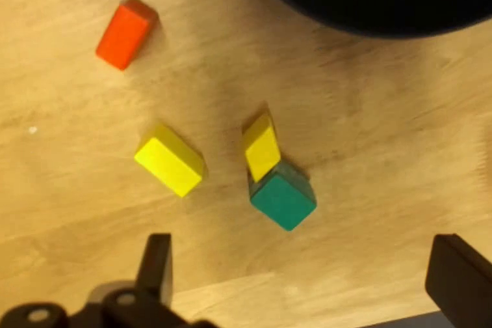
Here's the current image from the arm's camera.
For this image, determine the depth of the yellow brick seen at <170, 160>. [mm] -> 263 millimeters.
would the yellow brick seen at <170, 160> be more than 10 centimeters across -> No.
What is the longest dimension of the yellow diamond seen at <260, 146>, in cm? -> 3.2 centimeters.
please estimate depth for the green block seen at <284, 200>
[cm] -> 26.9 centimeters.
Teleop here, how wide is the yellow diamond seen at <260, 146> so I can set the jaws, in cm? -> 1.9 centimeters.
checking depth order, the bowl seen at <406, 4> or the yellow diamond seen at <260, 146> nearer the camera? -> The bowl.
